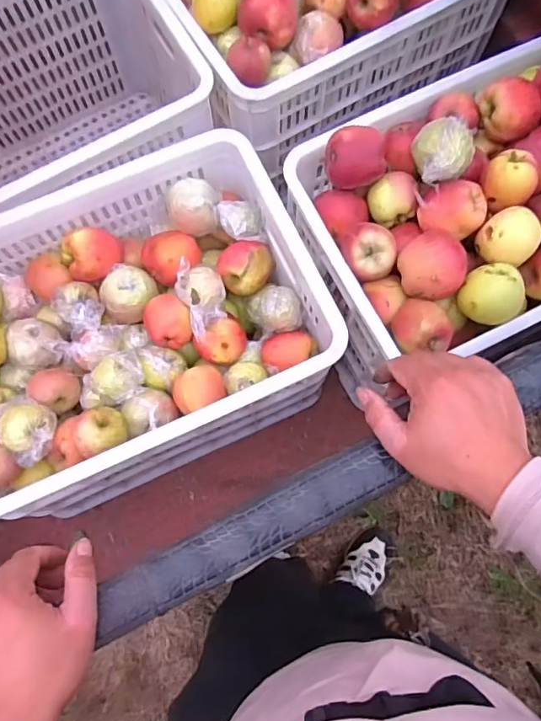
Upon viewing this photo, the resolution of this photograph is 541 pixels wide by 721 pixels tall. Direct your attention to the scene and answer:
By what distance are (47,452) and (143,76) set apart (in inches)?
29.84

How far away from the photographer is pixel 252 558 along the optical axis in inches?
16.51

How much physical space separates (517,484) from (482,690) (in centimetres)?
14.0

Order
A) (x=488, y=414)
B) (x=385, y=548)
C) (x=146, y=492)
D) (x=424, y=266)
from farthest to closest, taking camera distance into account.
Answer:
(x=385, y=548) → (x=146, y=492) → (x=424, y=266) → (x=488, y=414)

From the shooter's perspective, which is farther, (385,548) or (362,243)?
(385,548)

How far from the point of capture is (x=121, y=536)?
836 mm

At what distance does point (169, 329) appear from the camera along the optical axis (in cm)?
69.6

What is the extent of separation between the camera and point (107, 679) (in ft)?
4.031

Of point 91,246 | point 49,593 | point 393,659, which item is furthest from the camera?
point 91,246

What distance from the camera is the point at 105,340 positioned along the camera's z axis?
2.291ft

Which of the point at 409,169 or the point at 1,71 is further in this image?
the point at 1,71

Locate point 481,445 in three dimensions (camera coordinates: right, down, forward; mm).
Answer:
(162, 66, 392)

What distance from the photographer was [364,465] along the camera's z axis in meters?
0.437

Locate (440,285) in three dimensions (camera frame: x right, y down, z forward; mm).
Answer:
(204, -90, 623)

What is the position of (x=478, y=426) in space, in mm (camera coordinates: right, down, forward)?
(161, 52, 397)

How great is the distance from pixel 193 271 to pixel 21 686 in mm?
494

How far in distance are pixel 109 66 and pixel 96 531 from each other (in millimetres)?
831

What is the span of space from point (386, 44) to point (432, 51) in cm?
11.6

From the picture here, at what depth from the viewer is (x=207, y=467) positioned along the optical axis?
2.871 feet

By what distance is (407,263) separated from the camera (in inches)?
25.28

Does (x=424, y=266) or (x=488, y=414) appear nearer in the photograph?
(x=488, y=414)

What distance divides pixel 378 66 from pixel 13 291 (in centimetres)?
64.6

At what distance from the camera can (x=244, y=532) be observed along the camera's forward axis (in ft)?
1.385
